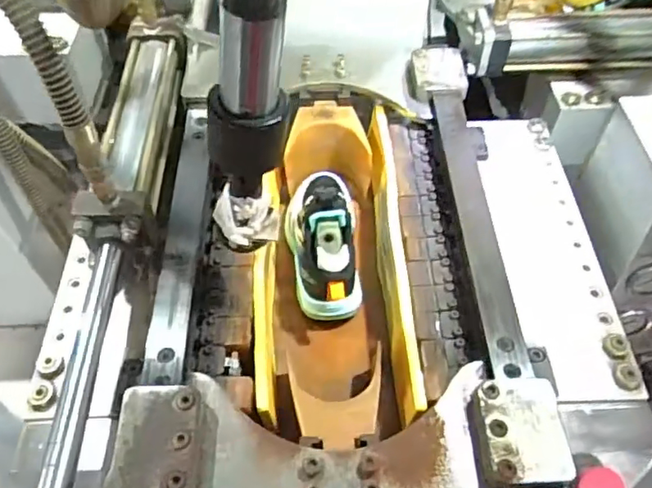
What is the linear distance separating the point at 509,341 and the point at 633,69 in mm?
493

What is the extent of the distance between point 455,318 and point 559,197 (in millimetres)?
214

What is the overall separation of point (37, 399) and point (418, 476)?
13.07 inches

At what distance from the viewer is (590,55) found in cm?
73.3

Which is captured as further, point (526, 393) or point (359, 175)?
point (359, 175)

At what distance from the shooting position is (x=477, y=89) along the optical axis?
946 millimetres

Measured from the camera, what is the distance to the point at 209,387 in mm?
481

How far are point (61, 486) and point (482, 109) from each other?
802 millimetres

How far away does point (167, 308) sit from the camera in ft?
1.693

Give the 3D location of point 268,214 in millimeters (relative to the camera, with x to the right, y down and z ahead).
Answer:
(-49, -26, 487)

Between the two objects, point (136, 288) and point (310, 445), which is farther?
point (136, 288)

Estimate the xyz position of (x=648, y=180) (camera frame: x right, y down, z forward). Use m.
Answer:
(0.312, -0.062, 0.551)

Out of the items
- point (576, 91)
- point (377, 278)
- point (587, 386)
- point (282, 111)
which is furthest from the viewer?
point (576, 91)

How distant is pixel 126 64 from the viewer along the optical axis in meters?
0.673

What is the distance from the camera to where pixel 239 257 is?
0.594 metres

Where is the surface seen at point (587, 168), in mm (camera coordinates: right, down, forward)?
(308, -89, 669)

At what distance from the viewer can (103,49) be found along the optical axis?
76.3cm

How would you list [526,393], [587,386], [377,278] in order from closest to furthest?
[526,393], [587,386], [377,278]

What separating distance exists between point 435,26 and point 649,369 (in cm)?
64.8

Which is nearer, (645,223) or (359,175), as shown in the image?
(645,223)

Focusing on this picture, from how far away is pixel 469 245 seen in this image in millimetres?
557

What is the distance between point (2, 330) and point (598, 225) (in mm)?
846

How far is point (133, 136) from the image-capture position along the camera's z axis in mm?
605
